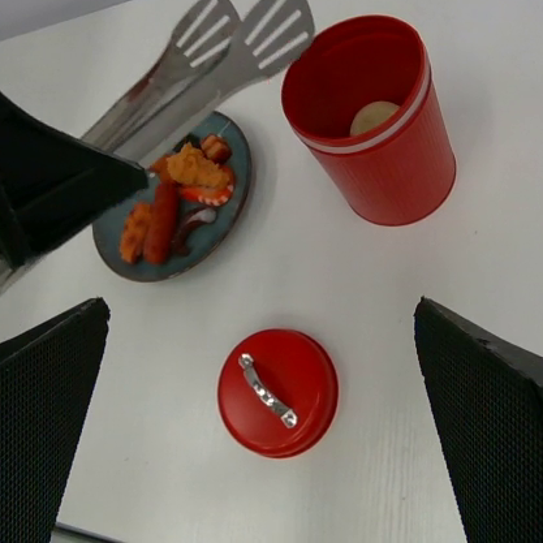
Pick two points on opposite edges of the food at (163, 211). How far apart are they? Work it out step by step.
Actual size ≈ 9.4 cm
Endpoints: (153, 264), (170, 182)
Apparent size = √((170 − 153)² + (264 − 182)²) = 84 px
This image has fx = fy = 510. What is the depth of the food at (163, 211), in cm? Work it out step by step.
Depth = focal length × actual size ÷ apparent size = 510 × 9.4 ÷ 84 = 57.1 cm
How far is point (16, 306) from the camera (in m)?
0.638
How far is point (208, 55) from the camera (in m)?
0.313
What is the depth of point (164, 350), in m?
0.517
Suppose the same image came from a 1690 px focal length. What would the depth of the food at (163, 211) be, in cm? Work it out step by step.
Depth = focal length × actual size ÷ apparent size = 1690 × 9.4 ÷ 84 = 189.1 cm
